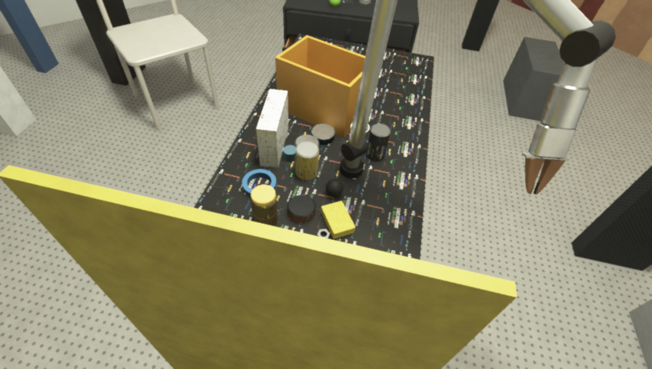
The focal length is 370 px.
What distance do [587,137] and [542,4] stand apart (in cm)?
224.9

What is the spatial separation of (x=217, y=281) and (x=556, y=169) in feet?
2.202

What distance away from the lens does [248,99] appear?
96.95 inches

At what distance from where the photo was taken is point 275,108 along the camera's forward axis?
1179 mm

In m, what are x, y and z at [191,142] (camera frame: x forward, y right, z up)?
(2.157, -0.790, 0.247)

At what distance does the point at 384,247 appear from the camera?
1.049 m

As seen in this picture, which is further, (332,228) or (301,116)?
(301,116)

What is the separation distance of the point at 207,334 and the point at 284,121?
70.0 cm

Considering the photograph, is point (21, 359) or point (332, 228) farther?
point (21, 359)

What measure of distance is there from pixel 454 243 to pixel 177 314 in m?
1.386

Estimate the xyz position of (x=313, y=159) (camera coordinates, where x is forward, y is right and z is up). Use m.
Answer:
(1.132, -0.039, 0.077)

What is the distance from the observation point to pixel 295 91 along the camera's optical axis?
1.331 meters

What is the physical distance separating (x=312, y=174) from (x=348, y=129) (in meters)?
0.275

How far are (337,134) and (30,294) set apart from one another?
1.423 m

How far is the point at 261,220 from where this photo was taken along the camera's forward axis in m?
1.029

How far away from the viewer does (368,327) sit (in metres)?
0.600

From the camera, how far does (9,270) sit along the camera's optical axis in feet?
5.166

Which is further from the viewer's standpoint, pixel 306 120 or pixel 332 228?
pixel 306 120

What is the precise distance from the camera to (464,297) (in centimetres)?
46.2

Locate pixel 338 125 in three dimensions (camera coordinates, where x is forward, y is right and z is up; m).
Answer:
(1.323, 0.046, 0.213)

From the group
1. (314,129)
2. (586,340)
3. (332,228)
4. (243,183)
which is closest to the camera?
(332,228)

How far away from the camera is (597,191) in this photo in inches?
82.10

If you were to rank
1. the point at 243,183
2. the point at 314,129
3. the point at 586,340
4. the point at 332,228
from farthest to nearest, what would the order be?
the point at 586,340, the point at 314,129, the point at 243,183, the point at 332,228
